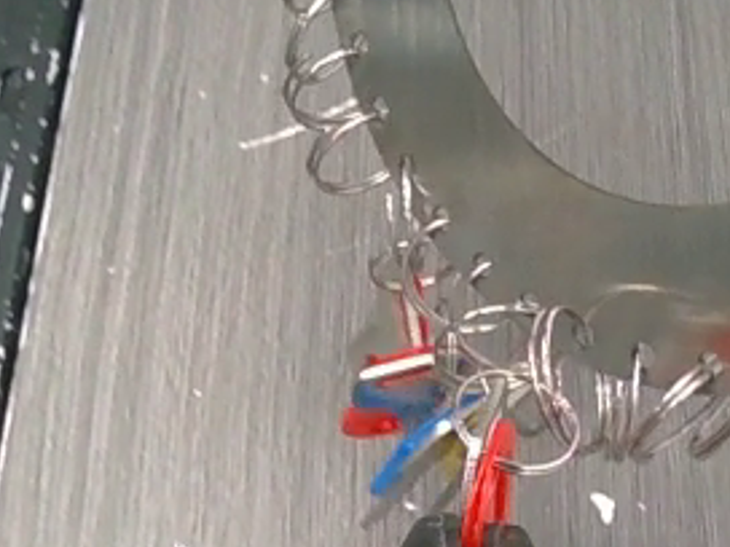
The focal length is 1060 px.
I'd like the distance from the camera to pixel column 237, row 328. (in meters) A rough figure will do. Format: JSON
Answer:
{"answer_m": 0.36}
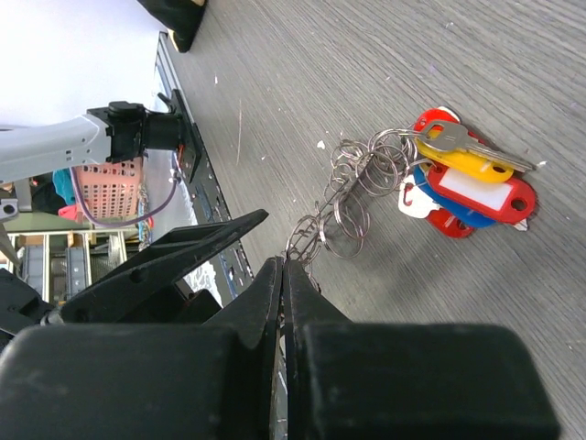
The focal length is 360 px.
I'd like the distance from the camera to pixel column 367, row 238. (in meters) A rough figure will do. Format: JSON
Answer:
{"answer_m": 0.26}
